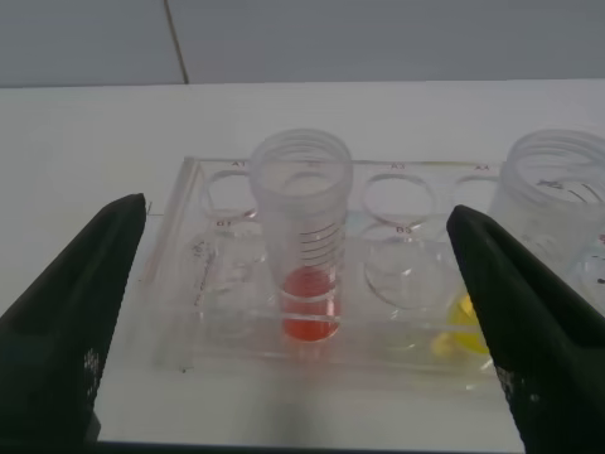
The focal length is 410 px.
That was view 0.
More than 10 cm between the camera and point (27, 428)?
nope
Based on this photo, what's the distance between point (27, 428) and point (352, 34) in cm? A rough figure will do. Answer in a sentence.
Measured in 3D, the distance from point (27, 428) to point (352, 34) is 33 cm.
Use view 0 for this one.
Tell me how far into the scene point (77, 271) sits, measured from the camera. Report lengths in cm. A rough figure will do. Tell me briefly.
From the lens, point (77, 271) is about 9 cm away.
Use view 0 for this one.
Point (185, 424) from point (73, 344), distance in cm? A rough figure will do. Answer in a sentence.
Taking depth into account, point (185, 424) and point (73, 344) are 13 cm apart.
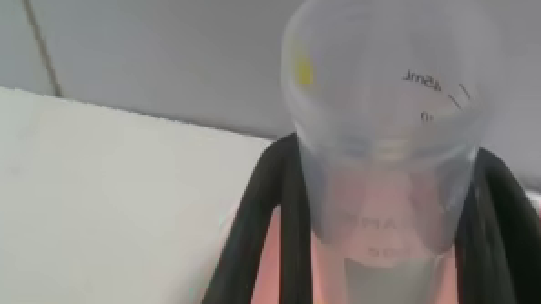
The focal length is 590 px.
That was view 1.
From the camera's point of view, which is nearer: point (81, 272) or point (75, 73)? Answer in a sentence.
Looking at point (81, 272) and point (75, 73), what sits nearer the lens is point (81, 272).
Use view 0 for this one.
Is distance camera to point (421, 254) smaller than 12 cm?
nope
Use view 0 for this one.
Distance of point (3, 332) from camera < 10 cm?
yep
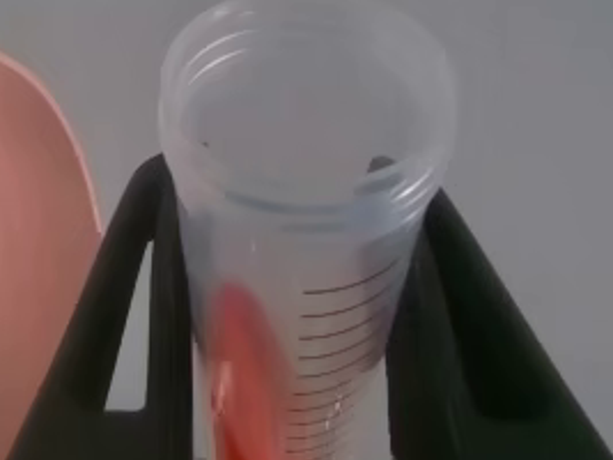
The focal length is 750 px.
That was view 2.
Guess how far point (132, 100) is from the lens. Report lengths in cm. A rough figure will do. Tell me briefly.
In camera coordinates, point (132, 100) has a depth of 31 cm.
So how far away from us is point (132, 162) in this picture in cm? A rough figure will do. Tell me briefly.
The range from the camera to point (132, 162) is 32 cm.
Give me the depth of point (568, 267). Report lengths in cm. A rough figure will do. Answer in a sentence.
From the viewpoint of this photo, point (568, 267) is 32 cm away.
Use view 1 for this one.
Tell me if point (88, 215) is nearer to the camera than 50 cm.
yep
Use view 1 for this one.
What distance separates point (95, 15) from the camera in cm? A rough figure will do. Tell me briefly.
Looking through the camera, point (95, 15) is about 32 cm away.
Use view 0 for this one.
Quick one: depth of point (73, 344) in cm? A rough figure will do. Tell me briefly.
Measured from the camera, point (73, 344) is 8 cm away.
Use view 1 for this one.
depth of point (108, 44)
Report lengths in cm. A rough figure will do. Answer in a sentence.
The distance between the camera and point (108, 44) comes out to 33 cm.
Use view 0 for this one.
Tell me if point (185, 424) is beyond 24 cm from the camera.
nope
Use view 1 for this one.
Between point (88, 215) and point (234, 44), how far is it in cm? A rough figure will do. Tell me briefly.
The straight-line distance between point (234, 44) and point (88, 215) is 12 cm.
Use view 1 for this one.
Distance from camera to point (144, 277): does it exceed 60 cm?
nope
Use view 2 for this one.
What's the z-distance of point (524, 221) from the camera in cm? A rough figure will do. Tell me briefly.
Point (524, 221) has a depth from the camera of 31 cm.
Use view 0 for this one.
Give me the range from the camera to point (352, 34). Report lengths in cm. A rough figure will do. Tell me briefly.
Point (352, 34) sits 32 cm from the camera.
